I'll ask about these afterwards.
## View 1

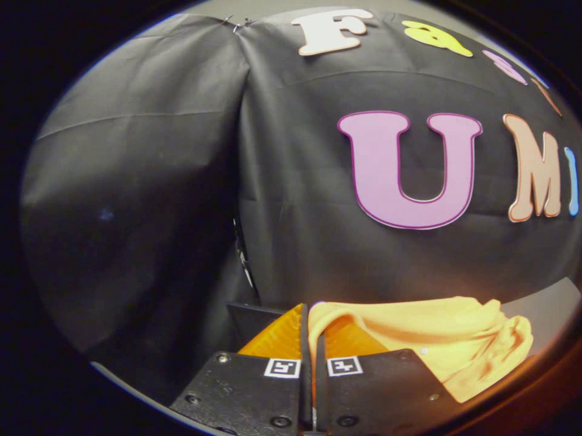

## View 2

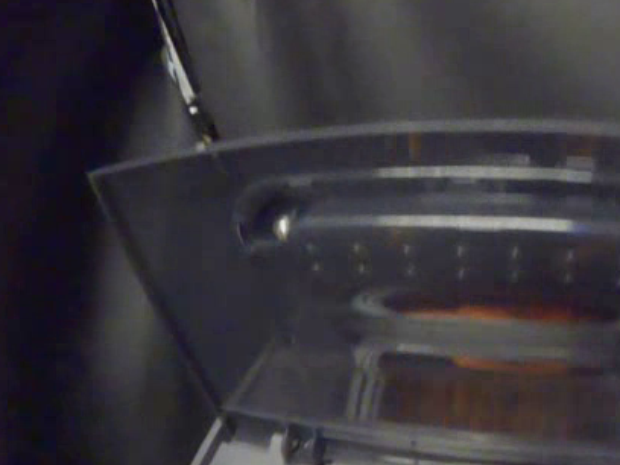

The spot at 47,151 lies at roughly 314 mm from the camera.
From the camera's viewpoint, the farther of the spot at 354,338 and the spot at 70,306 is the spot at 70,306.
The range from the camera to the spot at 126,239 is 232 mm.
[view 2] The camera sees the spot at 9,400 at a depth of 301 mm.
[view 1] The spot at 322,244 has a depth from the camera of 460 mm.
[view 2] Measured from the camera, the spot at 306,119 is 411 mm away.
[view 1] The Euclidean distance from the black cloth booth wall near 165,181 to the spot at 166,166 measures 29 mm.
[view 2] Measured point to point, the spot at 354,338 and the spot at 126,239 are 122 mm apart.
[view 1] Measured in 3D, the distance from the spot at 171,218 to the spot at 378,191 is 403 mm.
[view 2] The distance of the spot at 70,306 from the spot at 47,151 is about 133 mm.
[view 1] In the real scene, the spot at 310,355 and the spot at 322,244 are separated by 395 mm, point to point.
